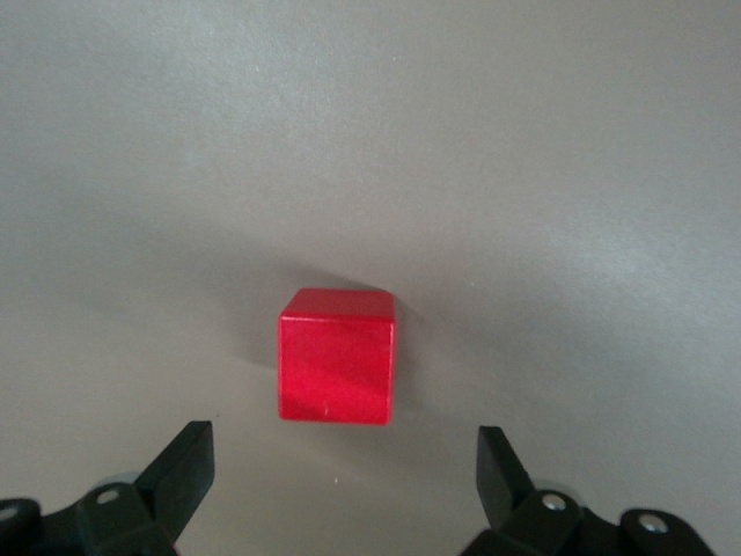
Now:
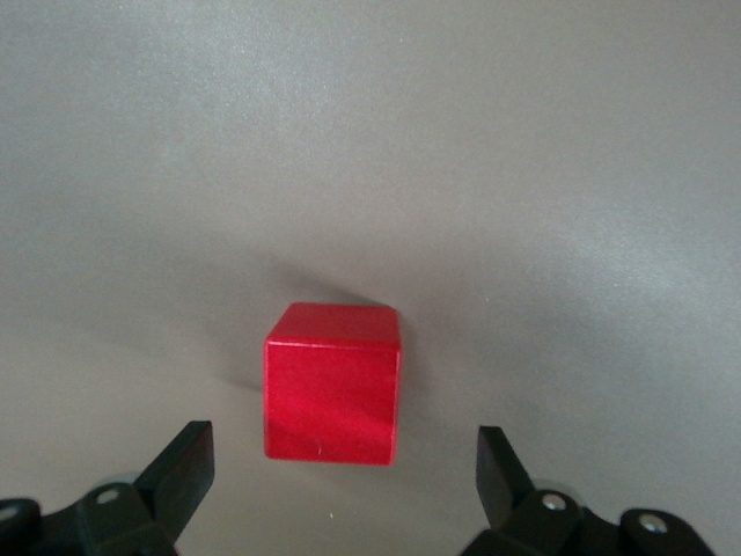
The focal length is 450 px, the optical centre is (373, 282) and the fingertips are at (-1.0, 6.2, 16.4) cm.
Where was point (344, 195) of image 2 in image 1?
[345, 193]
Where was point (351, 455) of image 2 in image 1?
[352, 415]
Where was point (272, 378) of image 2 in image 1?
[285, 347]
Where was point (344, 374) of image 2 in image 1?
[347, 345]
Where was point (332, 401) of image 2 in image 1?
[336, 367]
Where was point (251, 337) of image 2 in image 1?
[264, 319]
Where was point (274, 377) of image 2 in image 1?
[287, 346]
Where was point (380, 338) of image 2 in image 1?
[378, 315]
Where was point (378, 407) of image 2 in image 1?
[375, 372]
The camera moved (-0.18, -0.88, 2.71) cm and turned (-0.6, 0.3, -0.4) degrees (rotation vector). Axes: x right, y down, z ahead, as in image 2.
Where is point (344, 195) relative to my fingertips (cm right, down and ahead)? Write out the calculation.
In image 1: (345, 193)
Lens distortion: small
Corrected for the turn = (345, 193) rotated by (0.6, -0.3, 0.4) degrees = (343, 188)
Shift in y = 188 - 195 = -7 px, too small to triangulate
Depth ≈ 19.4 cm
Right of the camera = (x - centre x) * depth / focal length = (344 - 373) * 19.4 / 450 = -1.3 cm
Down from the camera = (y - centre y) * depth / focal length = (195 - 282) * 19.4 / 450 = -3.8 cm
Offset = (right, down, depth) - fingertips = (-1.3, -3.8, 19.4) - (-1.0, 6.2, 16.4) = (-0.3, -10.0, 3.0) cm
Between the fingers? no
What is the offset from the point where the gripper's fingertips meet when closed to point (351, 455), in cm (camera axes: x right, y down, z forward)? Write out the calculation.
In image 1: (352, 415)
Lens distortion: small
Corrected for the turn = (352, 415) rotated by (0.6, -0.3, 0.4) degrees = (349, 410)
Shift in y = 410 - 455 = -45 px
Pixels from centre = 410 - 282 = 128 px
Depth = (focal length * move down - pixels from centre * move ahead) / shift = (450 * (-0.88) - 128 * 2.71) / (-45) = (-396 - 346.88) / (-45) = -742.88 / (-45) = 16.5 cm
Right of the camera = (x - centre x) * depth / focal length = (351 - 373) * 16.5 / 450 = -0.8 cm
Down from the camera = (y - centre y) * depth / focal length = (455 - 282) * 16.5 / 450 = 6.3 cm
Offset = (right, down, depth) - fingertips = (-0.8, 6.3, 16.5) - (-1.0, 6.2, 16.4) = (0.2, 0.1, 0.1) cm
Between the fingers? yes
